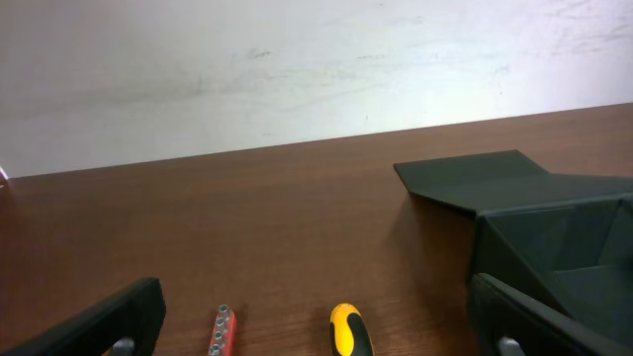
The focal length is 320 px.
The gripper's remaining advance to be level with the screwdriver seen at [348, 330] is 95 millimeters.
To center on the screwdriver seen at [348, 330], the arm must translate right.
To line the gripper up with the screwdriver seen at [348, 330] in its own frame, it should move 24 millimeters right and 136 millimeters down.
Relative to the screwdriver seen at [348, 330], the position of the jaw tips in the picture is higher.
